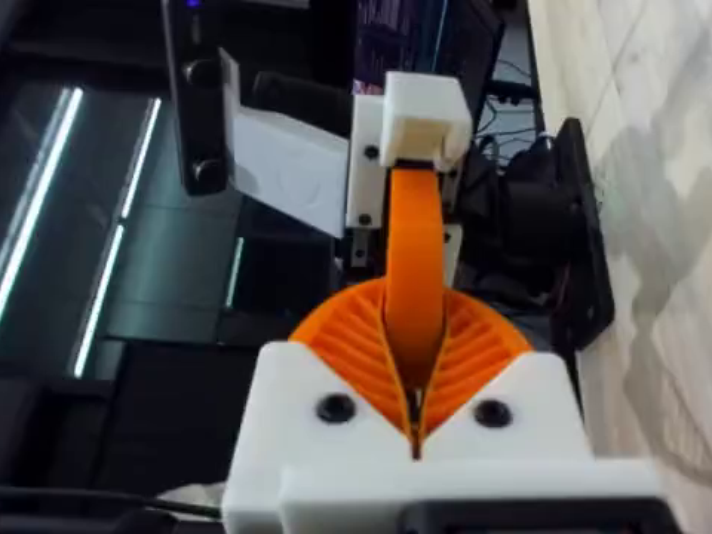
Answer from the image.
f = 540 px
> Is pixel <687, 83> more than 10 centimeters from where the picture was taken?
Yes.
> Pixel <273, 278> or pixel <441, 321>, farther from camera?
Pixel <273, 278>.
> Say which is nearer to the lens: pixel <8, 86> or pixel <653, 186>.
Pixel <653, 186>.
> Camera-to-pixel <249, 281> range?
271 centimeters.
